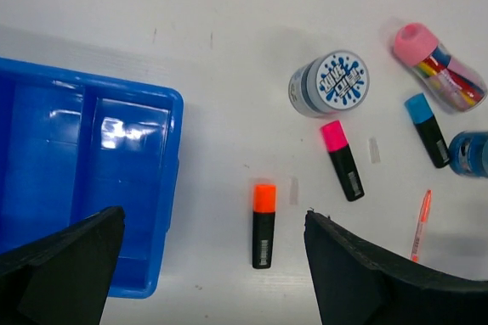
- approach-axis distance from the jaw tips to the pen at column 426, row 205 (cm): 18.6
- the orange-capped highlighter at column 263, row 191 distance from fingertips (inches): 10.1
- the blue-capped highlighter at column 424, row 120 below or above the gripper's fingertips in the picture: above
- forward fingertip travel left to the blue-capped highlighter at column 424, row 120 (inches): 10.0
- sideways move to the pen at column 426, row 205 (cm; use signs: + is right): 28.5
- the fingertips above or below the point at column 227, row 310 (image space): above
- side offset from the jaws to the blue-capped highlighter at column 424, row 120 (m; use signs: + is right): 0.264
